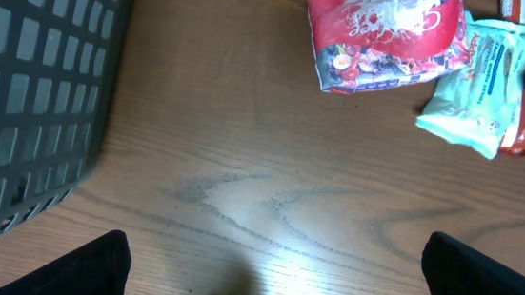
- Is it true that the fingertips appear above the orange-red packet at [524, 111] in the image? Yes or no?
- No.
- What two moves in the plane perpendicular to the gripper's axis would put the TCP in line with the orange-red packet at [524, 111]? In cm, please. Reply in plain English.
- To center the orange-red packet at [524, 111] on the tool axis, the gripper moves 23.9 cm to the right and 3.2 cm down.
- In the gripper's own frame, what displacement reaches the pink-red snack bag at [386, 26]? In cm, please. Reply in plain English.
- The TCP reaches the pink-red snack bag at [386, 26] after a tool-frame translation of 9.7 cm to the right, 4.4 cm up and 21.0 cm forward.
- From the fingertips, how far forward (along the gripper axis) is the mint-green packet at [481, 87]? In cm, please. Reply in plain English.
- The approach depth from the fingertips to the mint-green packet at [481, 87] is about 19.9 cm.
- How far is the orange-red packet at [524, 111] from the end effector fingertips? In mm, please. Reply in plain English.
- The orange-red packet at [524, 111] sits 316 mm from the gripper's fingertips.
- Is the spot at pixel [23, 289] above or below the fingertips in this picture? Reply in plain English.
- The spot at pixel [23, 289] appears below the fingertips in the picture.
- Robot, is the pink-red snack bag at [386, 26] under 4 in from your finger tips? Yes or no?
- no
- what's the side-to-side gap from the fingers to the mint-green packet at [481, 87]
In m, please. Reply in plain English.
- Relative to the jaws, the side-to-side position of the mint-green packet at [481, 87] is 0.187 m to the right.
